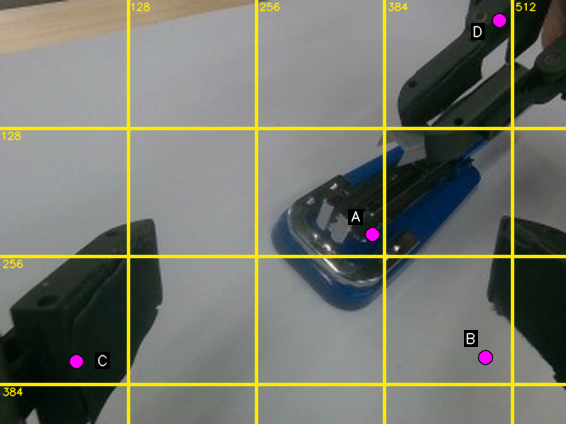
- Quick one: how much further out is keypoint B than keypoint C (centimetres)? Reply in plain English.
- Depth-wise, keypoint B exceeds keypoint C by 10.4 centimeters.
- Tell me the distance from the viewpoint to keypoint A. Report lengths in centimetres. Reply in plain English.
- Relative to the camera, keypoint A sits at a depth of 16.6 centimeters.
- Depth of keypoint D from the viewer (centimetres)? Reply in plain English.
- The image puts keypoint D at a depth of 14.3 centimeters.
